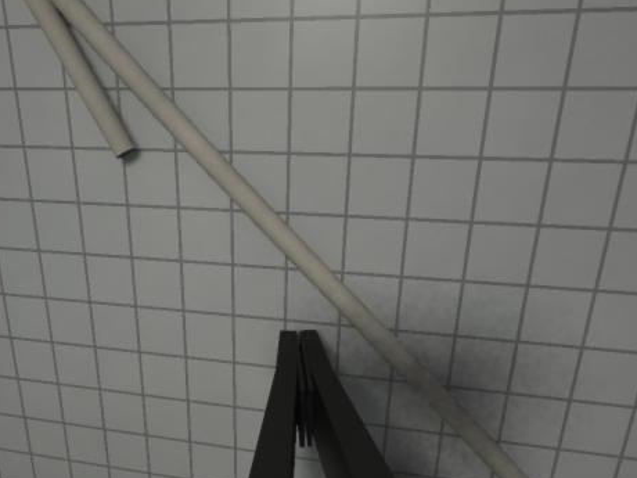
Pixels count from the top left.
true distance the spot at pixel (x=625, y=29) to the spot at pixel (x=208, y=363) (inches) ... 5.8
the spot at pixel (x=69, y=29) to the spot at pixel (x=169, y=232) dist (inches) ... 2.6
the spot at pixel (x=69, y=29) camera range (inches) ... 5.4
the spot at pixel (x=374, y=153) z distance from camera (inches) ... 5.3
deeper of the spot at pixel (x=169, y=232) and the spot at pixel (x=625, y=29) ... spot at pixel (x=169, y=232)
the spot at pixel (x=348, y=432) camera range (inches) ... 4.0
the spot at pixel (x=348, y=432) to the spot at pixel (x=374, y=153) straight line (inches) ... 3.0
